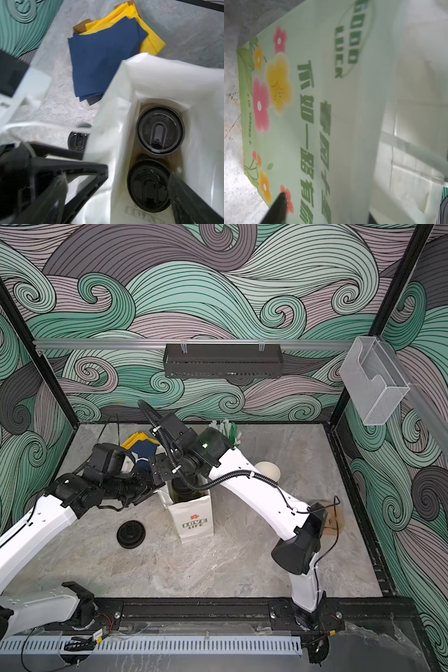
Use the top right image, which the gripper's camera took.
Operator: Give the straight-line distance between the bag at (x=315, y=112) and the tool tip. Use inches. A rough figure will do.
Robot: 2 in.
